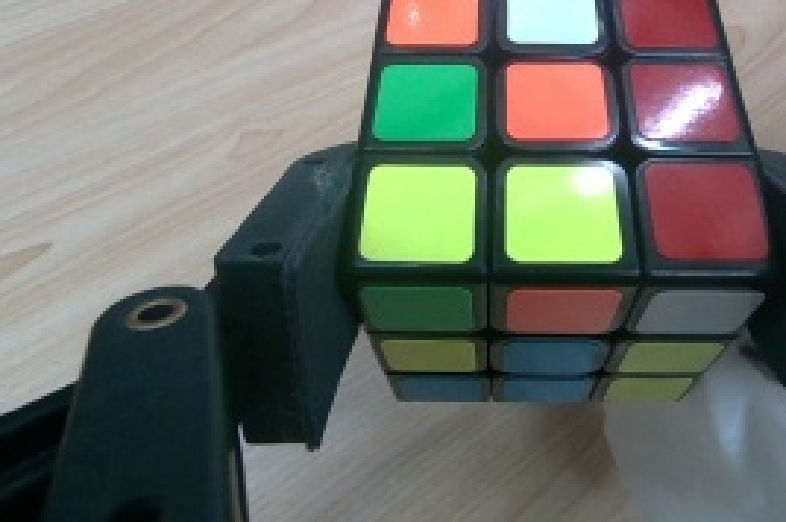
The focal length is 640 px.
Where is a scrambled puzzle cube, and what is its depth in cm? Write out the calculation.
Pixel: (555, 241)
Opposite edges: (353, 190), (758, 190)
Apparent size = 758 - 353 = 405 px
Actual size ~ 4.9 cm
Depth = focal length * actual size / apparent size = 640 * 4.9 / 405 = 7.7 cm
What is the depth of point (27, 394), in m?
0.18
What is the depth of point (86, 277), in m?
0.20
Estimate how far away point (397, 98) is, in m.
0.09
